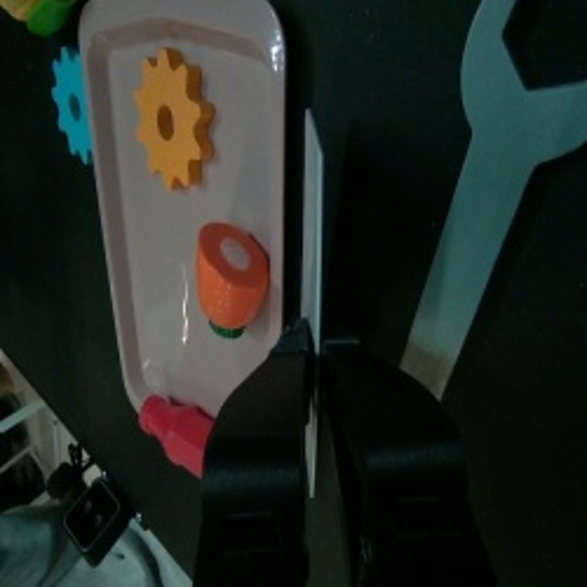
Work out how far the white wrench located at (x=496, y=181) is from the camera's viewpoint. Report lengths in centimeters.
11.5 cm
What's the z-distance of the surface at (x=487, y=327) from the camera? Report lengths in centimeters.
12.8 cm
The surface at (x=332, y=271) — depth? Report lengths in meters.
0.160 m
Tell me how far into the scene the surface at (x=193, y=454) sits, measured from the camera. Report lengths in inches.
8.8 in
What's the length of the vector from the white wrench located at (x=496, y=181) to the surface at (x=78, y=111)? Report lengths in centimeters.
23.4 cm
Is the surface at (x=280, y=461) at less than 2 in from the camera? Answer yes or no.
no
